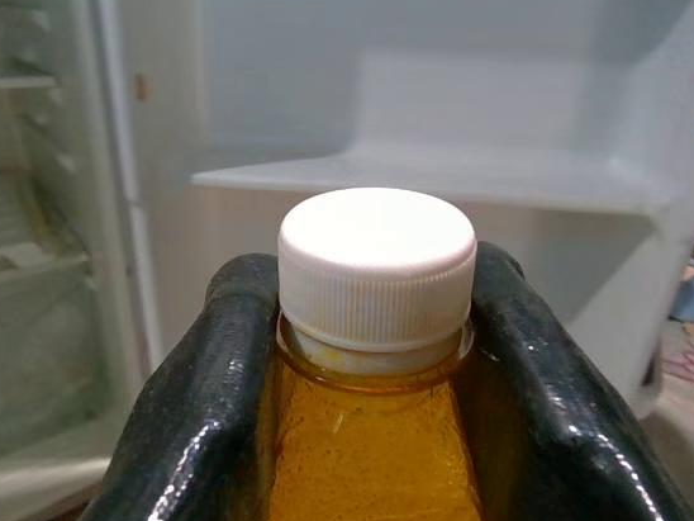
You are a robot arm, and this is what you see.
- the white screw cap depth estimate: 6.2 centimetres
